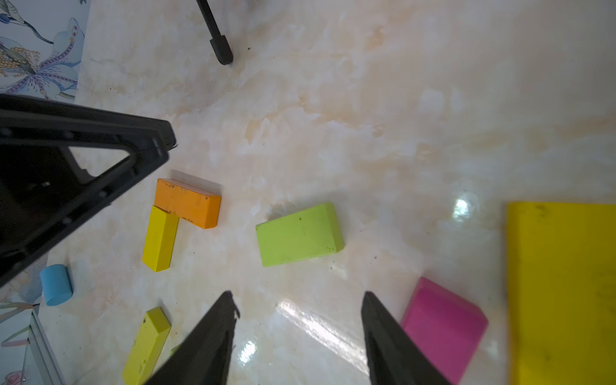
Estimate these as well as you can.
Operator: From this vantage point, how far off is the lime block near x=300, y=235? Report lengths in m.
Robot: 0.147 meters
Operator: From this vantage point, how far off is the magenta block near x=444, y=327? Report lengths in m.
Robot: 0.105 meters
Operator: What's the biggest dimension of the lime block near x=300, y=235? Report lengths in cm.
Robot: 6.2 centimeters
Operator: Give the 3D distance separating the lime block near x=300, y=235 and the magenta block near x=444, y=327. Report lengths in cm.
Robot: 8.8 centimeters
